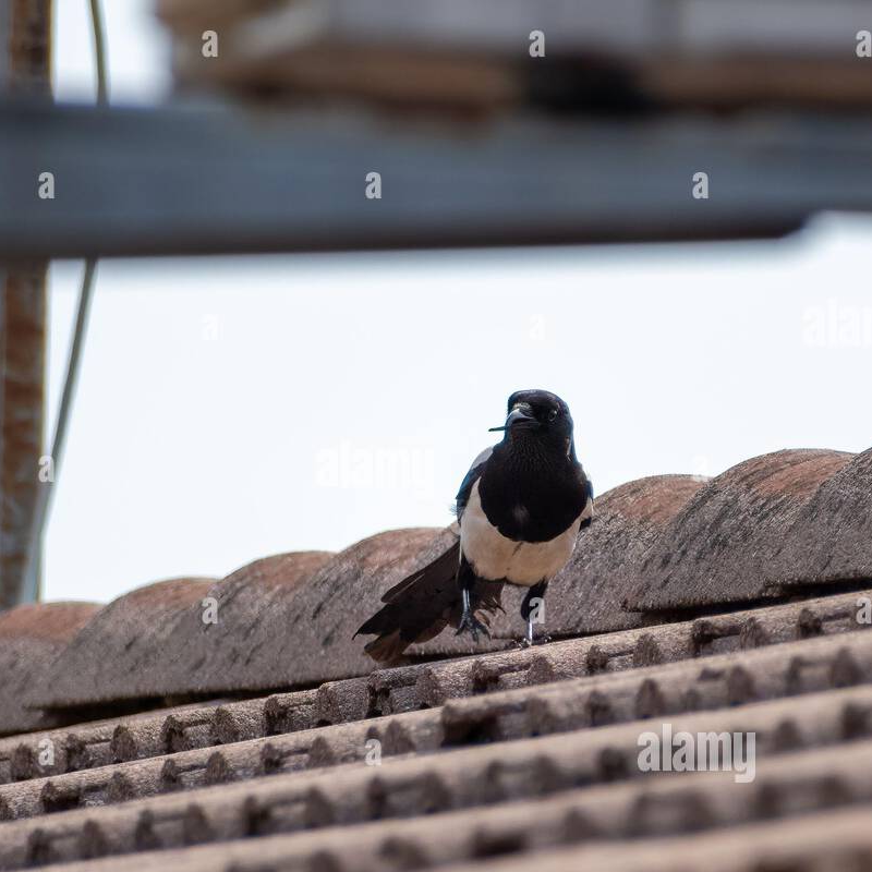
how wide would u say the black and white magpie is
Measure in cm. A rough figure will do.
Roughly 12 cm.
Of the black and white magpie and the brown clay tile located at <862, 513>, which lies nearer to the camera?
The brown clay tile.
